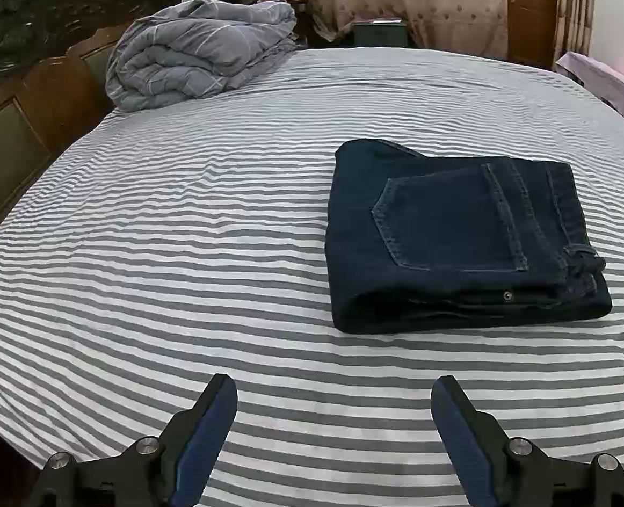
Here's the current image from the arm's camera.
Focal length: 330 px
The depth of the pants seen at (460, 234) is 0.31 metres.
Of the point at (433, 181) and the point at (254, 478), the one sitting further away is the point at (433, 181).
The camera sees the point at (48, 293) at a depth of 0.38 metres.
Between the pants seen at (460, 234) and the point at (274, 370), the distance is 0.22 metres.
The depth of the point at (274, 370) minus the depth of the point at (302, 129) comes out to -0.34 metres.
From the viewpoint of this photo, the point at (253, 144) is 0.58 metres away.
